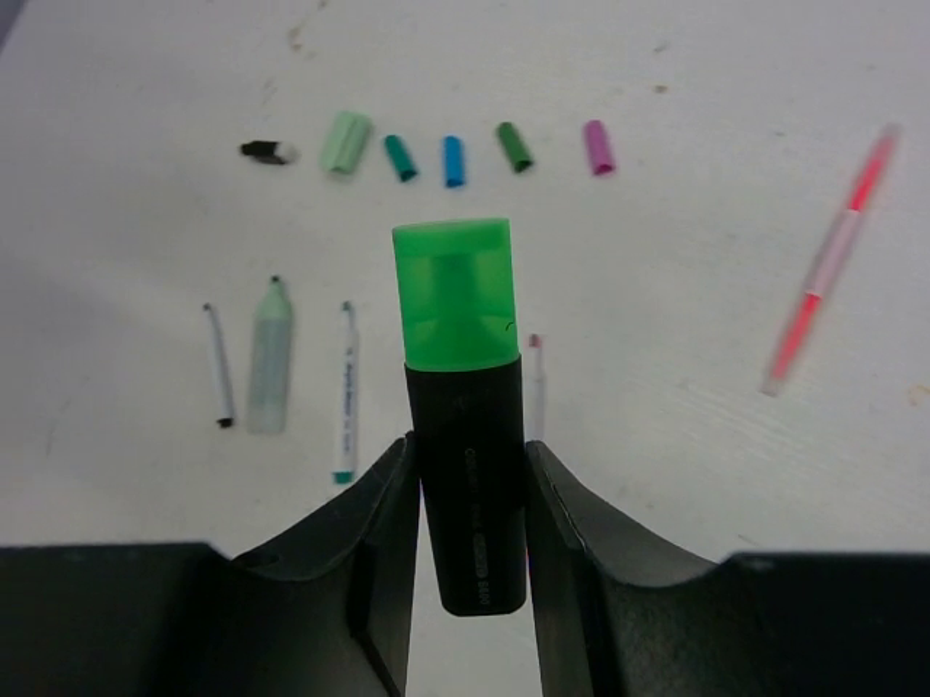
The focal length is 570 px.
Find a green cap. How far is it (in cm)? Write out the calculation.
Pixel: (454, 265)
Endpoints: (450, 221), (461, 370)
Span in pixels = sqrt((461 - 450)^2 + (370 - 221)^2) = 149 px
Physical span ≈ 3.2 cm
Depth = focal length * physical span / span in pixels = 570 * 3.2 / 149 = 12.2 cm
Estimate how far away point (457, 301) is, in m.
0.122
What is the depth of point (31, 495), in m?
0.407
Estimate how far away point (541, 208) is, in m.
0.339
